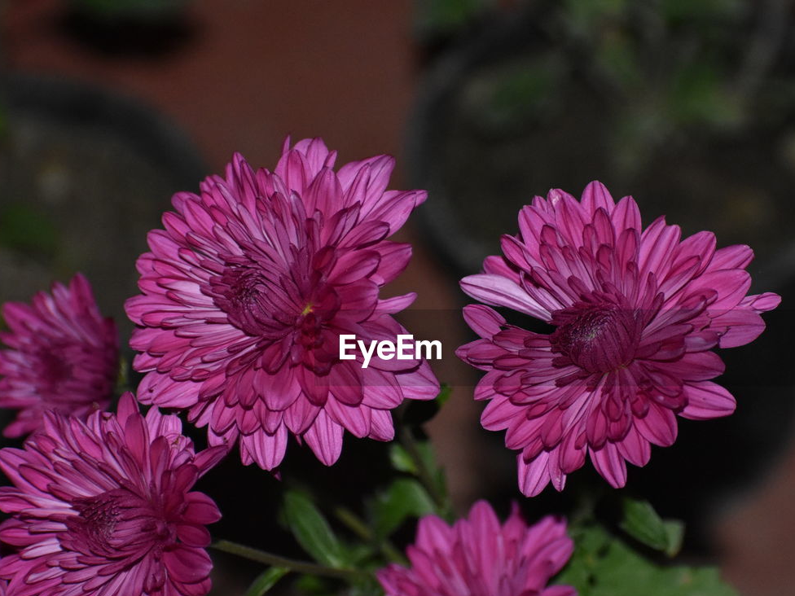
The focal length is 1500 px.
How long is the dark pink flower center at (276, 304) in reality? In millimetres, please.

Approximately 32 millimetres

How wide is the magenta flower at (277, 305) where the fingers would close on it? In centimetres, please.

Approximately 7.8 centimetres

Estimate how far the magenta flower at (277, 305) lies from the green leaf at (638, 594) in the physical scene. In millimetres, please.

Approximately 148 millimetres

